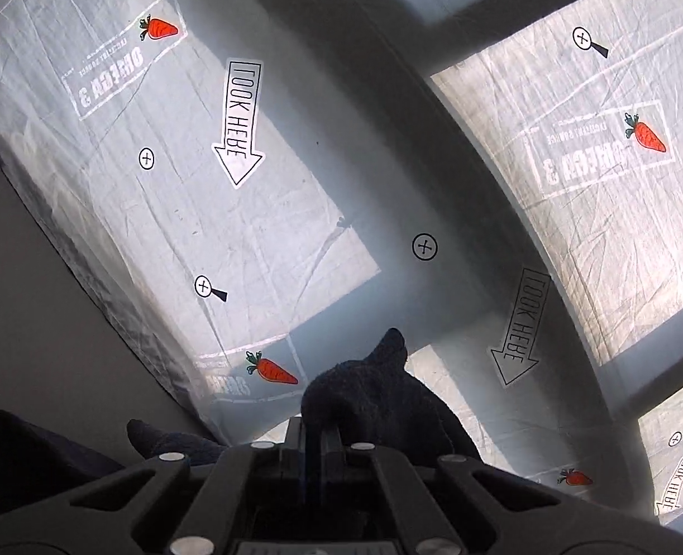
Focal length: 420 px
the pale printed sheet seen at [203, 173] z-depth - 478 millimetres
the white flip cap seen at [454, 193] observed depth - can't see any white flip cap
